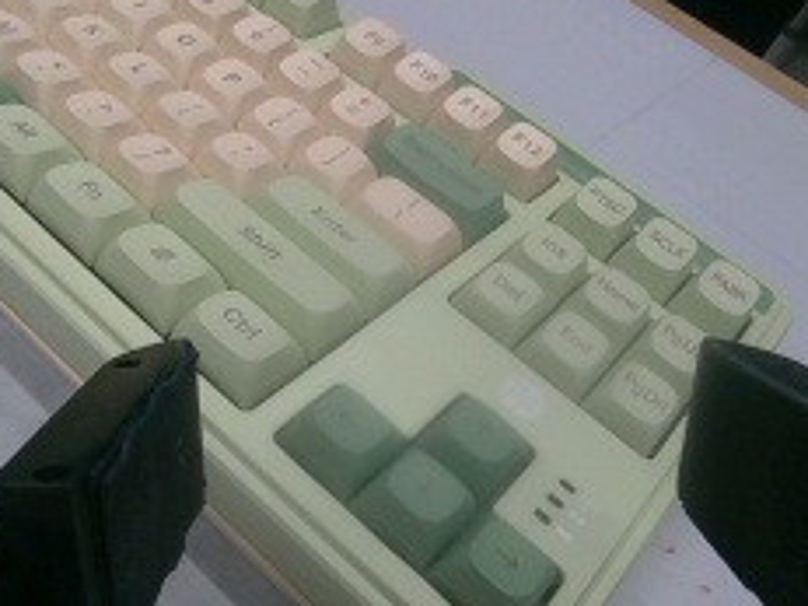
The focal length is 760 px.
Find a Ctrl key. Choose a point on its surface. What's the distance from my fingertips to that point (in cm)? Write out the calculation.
Where the fingertips would meet: at (443, 411), depth ≈ 11.2 cm
Ctrl key: at (253, 359), depth ≈ 14.6 cm
Ahead = object depth − fingertip depth = 14.6 − 11.2 = 3.4 cm
Right of the fingertips ≈ -3.4 cm
Down from the fingertips ≈ -0.8 cm
Total distance = √(ahead² + right² + down²) = √(3.4² + (-3.4)² + (-0.8)²) = 4.9 cm
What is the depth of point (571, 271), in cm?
18.3
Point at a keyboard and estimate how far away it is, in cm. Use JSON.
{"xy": [190, 159], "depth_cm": 18.3}
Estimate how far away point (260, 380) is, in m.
0.148
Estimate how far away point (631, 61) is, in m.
0.364
